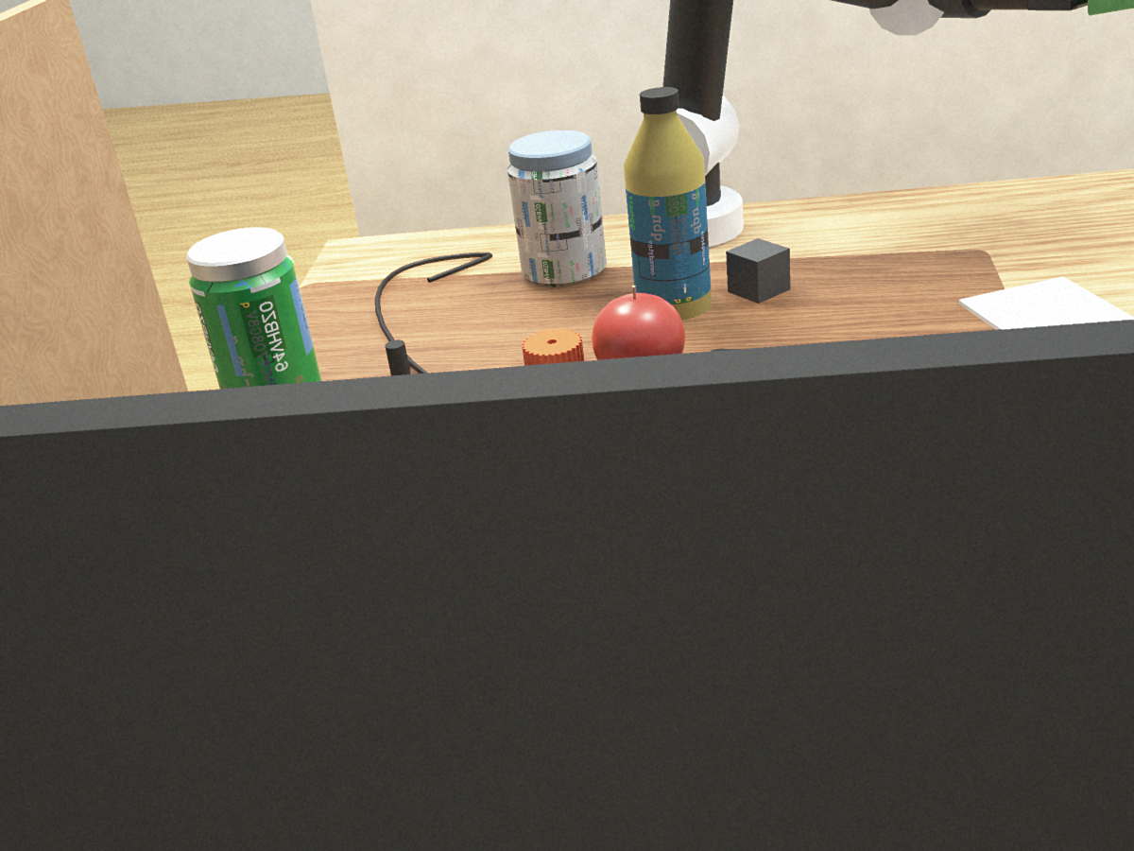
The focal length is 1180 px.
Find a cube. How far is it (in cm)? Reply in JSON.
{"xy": [758, 270], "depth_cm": 97.6}
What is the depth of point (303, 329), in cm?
84.2
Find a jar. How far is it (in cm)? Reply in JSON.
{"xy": [251, 309], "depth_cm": 80.4}
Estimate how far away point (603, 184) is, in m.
1.375
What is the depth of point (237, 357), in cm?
82.1
